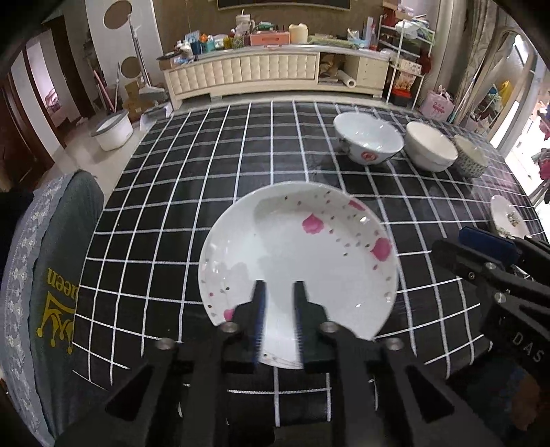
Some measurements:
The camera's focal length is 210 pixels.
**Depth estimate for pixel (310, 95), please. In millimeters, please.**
Approximately 1375 mm

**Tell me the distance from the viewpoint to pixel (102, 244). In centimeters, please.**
Approximately 24.8 cm

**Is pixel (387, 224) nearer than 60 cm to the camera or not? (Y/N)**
Y

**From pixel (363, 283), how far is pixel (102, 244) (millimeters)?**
Approximately 369 mm

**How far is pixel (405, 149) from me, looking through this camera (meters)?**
Approximately 0.348 m

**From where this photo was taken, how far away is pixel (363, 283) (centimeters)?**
Approximately 20.1 cm

